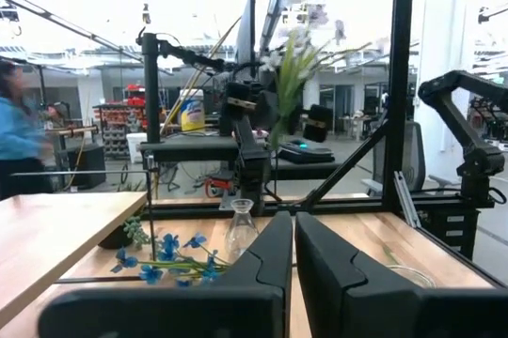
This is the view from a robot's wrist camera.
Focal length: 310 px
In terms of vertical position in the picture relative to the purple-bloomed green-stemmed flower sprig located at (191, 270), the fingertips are further up.
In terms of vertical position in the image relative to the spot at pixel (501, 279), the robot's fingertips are further up.
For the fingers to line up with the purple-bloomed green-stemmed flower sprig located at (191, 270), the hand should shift 12.0 cm left.
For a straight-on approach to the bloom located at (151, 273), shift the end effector 18.6 cm left and 25.0 cm down.
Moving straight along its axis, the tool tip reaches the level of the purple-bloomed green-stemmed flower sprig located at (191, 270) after 27.1 cm.
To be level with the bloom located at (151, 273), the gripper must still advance 28.6 cm.
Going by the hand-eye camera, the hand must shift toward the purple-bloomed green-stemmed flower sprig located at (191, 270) down.
